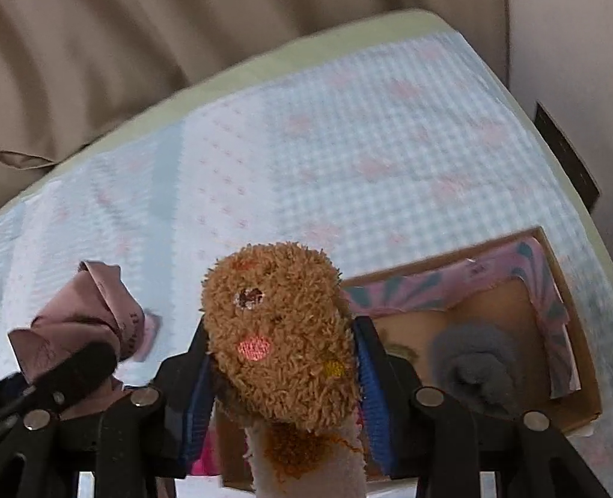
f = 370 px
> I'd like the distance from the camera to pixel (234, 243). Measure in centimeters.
About 51.8 cm.
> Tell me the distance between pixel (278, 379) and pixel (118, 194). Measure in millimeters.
About 701 mm.
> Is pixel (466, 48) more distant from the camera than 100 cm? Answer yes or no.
No.
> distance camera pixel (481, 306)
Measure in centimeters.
About 35.2 cm.
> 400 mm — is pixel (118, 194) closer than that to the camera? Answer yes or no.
No.
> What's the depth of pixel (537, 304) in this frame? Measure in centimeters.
About 31.3 cm.
